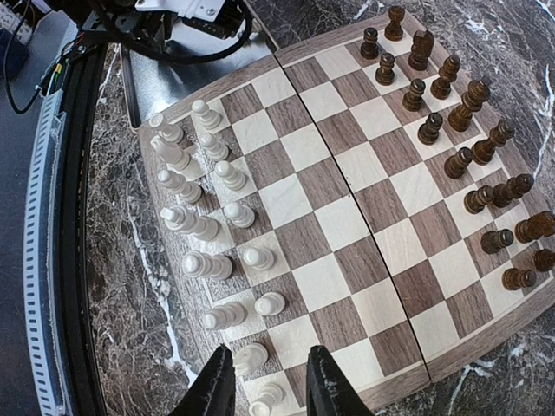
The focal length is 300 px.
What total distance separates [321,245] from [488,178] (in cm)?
13.5

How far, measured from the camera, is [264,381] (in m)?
0.179

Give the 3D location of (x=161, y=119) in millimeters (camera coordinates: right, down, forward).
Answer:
(-82, -68, 210)

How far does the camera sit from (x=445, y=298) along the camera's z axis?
165 millimetres

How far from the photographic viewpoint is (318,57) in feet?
0.748

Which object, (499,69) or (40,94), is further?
(40,94)

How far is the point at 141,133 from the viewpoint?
0.825 ft

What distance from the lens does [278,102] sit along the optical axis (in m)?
0.225

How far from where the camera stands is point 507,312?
15.1cm

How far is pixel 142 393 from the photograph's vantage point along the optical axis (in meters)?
0.218

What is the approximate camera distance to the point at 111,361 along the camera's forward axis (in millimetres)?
232

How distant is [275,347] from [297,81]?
20.0 cm

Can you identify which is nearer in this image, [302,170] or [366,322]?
[366,322]

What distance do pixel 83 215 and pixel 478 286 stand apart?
0.362m

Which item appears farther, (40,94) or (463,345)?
(40,94)

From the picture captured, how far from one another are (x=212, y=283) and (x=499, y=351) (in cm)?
23.1

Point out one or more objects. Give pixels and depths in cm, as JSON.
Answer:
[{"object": "board", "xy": [342, 178], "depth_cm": 20.0}]

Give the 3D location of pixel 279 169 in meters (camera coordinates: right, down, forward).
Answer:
(0.007, -0.028, 0.212)
